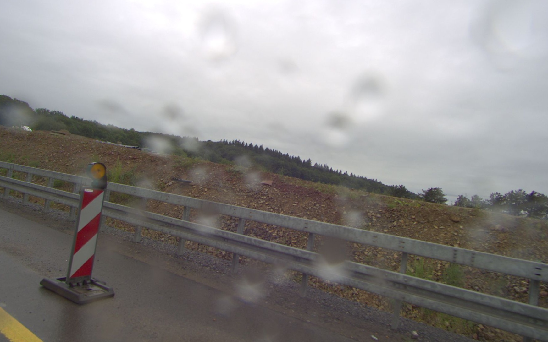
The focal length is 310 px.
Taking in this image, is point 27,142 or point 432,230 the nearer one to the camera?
point 432,230

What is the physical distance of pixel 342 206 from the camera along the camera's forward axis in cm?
1189

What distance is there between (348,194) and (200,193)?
6.60 m

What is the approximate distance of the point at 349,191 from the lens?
13453 mm

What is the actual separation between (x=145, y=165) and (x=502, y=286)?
1750cm

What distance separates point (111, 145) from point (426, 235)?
21.8 m

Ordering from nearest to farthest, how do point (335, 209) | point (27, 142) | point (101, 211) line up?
point (101, 211) → point (335, 209) → point (27, 142)

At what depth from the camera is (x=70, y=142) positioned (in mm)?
25379

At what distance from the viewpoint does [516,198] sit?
79927mm

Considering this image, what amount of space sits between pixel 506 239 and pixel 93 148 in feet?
80.1

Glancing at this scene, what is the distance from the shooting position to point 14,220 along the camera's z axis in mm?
6837

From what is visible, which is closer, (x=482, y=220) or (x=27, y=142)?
(x=482, y=220)

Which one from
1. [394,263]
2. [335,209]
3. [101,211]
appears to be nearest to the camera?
[101,211]

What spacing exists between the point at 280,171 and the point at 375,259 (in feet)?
21.6

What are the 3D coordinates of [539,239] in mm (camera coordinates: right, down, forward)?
(7659, 1921, 8980)

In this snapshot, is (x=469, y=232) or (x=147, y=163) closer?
(x=469, y=232)

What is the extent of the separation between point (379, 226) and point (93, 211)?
9.17m

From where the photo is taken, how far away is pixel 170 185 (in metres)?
15.4

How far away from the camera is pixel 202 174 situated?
15.9 m

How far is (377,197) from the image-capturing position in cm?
1262

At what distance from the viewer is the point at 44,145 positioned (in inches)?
999

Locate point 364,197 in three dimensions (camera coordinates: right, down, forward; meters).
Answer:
(3.55, 1.02, 12.17)

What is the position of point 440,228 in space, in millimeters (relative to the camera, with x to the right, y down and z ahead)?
(5279, 1774, 9846)
